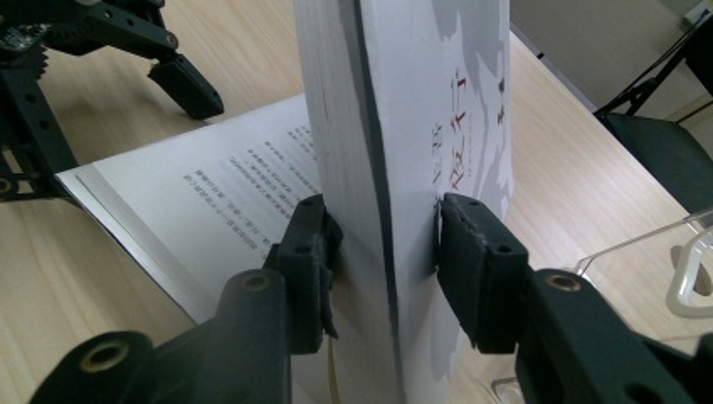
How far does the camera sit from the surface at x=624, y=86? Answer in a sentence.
The surface at x=624, y=86 appears at a camera distance of 125.4 cm.

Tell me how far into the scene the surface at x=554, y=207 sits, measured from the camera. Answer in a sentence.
From the viewpoint of this photo, the surface at x=554, y=207 is 32.5 cm away.

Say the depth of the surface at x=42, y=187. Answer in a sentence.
Relative to the camera, the surface at x=42, y=187 sits at a depth of 14.4 cm.

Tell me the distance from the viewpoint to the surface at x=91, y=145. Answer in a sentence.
The distance from the camera to the surface at x=91, y=145 is 20.3 cm.

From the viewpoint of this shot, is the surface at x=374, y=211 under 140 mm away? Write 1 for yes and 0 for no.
1

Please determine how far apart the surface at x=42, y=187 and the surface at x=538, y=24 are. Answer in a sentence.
The direct distance between the surface at x=42, y=187 and the surface at x=538, y=24 works out to 160.7 cm.

